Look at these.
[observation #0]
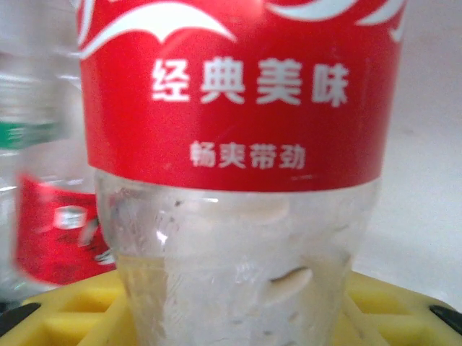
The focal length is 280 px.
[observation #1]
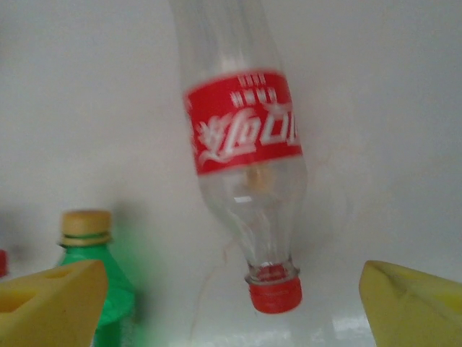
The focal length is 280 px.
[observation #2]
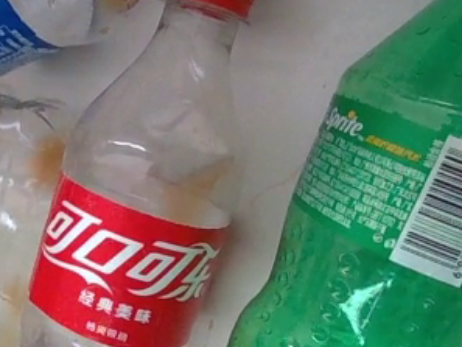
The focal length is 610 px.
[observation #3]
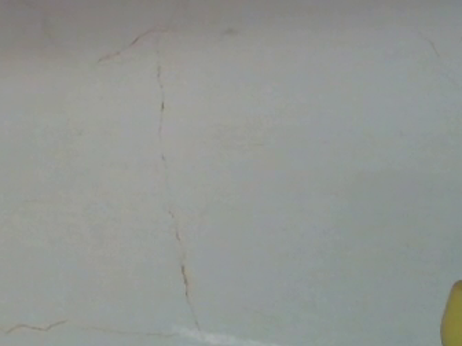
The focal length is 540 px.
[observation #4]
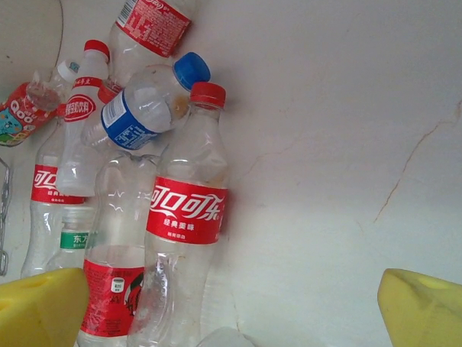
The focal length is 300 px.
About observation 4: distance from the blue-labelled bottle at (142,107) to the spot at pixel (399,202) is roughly 22.1 cm
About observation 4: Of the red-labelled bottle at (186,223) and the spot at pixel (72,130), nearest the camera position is the red-labelled bottle at (186,223).
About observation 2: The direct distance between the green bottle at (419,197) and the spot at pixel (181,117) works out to 8.3 cm.
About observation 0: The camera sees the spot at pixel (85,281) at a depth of 7.5 cm.
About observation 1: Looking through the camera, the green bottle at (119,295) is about 18.0 cm away.
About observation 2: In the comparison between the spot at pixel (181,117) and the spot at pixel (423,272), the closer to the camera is the spot at pixel (423,272).
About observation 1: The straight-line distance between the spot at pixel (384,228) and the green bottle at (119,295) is 17.7 cm.
